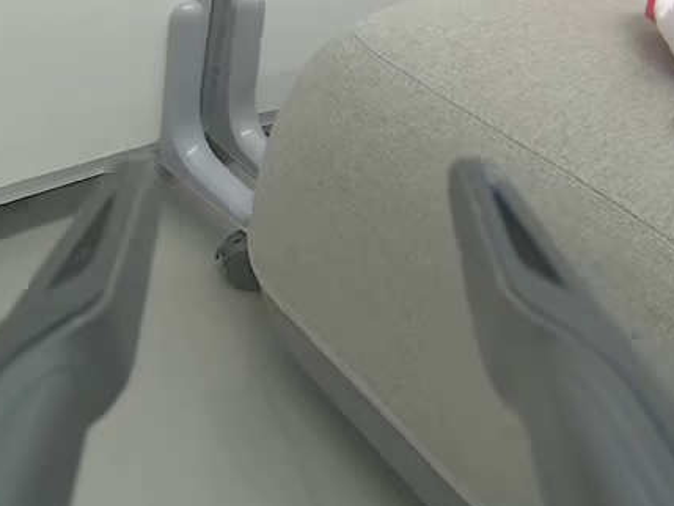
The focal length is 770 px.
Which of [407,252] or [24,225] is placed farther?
[24,225]

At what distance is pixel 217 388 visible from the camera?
2.283ft

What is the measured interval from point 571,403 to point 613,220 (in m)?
0.351

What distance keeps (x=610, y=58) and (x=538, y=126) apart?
0.312 feet

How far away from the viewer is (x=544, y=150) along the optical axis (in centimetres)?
42.8

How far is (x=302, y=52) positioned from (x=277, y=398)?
1.360ft

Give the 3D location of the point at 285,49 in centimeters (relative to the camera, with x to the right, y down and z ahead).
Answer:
(-6.0, -23.9, 87.5)

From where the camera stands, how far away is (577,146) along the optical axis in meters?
0.424

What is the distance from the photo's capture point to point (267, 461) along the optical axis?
649mm

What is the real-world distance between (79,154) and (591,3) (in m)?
0.503

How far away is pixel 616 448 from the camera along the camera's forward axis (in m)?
0.064

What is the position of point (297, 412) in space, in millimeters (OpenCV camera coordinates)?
(-34, 136, 695)

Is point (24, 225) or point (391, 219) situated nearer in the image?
point (391, 219)

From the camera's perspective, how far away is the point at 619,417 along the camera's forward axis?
0.214ft

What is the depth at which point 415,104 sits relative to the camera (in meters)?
0.476

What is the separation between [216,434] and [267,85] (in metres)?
0.420

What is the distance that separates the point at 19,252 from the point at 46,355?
755 mm

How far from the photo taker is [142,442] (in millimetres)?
641

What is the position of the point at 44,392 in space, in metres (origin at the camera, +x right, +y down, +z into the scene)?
(-0.027, 0.013, 0.074)

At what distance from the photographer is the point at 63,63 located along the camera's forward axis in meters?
0.683
